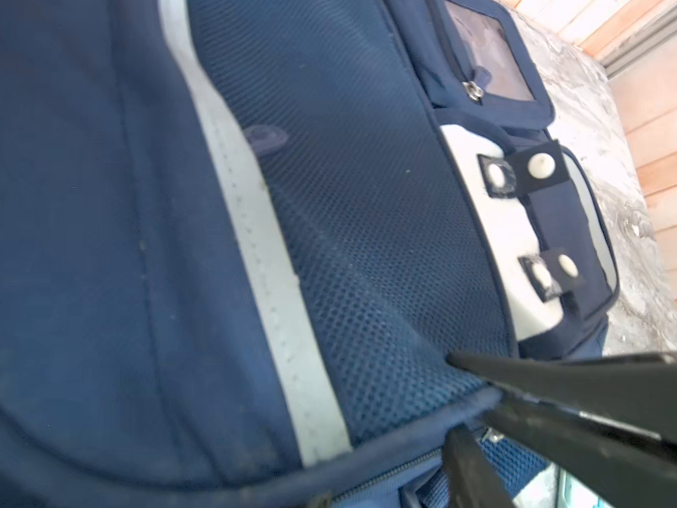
Prompt: What's the lateral misalignment of the bag located at x=211, y=264 relative to the jaws?
A) left: 4 centimetres
B) right: 4 centimetres
Response: A

Prompt: What is the vertical displacement of the bag located at x=211, y=264 from the gripper axis in the gripper's own frame?
A) up: 5 centimetres
B) down: 5 centimetres
Response: A

